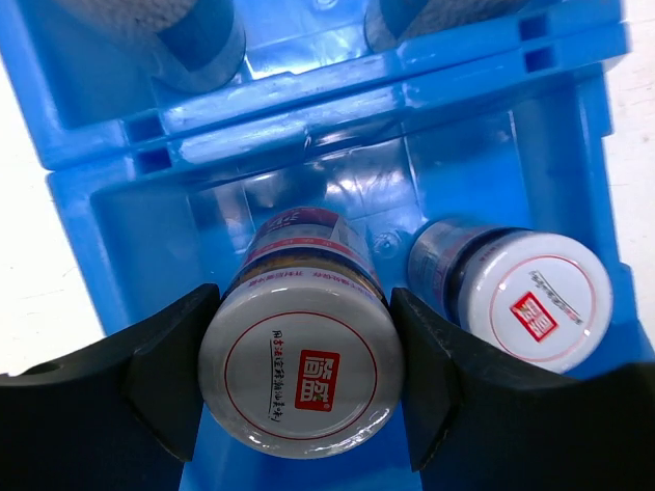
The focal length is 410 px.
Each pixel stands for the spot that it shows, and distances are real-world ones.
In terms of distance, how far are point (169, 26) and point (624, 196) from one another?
27.9 centimetres

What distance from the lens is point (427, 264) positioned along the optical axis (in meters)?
0.217

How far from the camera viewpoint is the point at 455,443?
0.076 m

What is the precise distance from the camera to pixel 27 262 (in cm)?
24.2

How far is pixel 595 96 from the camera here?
0.197 meters

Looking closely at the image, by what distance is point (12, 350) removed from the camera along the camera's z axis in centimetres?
24.9

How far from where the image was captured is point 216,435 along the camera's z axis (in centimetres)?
18.8

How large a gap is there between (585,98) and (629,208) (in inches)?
4.29

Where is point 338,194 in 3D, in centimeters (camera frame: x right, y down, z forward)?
(0.7, -3.1, 24.8)

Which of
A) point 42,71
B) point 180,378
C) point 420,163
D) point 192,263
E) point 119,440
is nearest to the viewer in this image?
point 119,440

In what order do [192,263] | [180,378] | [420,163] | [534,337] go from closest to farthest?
[180,378], [534,337], [192,263], [420,163]

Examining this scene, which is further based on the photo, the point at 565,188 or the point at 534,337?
the point at 565,188

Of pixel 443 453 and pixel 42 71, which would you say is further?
pixel 42 71

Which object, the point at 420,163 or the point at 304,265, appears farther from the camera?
the point at 420,163

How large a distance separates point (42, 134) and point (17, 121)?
0.138 meters

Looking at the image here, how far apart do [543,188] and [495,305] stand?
4.49 inches

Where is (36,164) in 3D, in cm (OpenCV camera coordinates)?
(-17.1, -4.8, 23.4)

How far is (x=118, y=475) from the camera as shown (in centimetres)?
7.6

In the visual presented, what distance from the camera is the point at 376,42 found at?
0.223m

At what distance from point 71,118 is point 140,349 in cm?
9.5

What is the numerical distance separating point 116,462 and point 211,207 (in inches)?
7.18

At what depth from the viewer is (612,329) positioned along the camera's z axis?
0.713 ft

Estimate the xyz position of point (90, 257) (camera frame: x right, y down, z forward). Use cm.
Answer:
(-8.1, 0.4, 13.6)
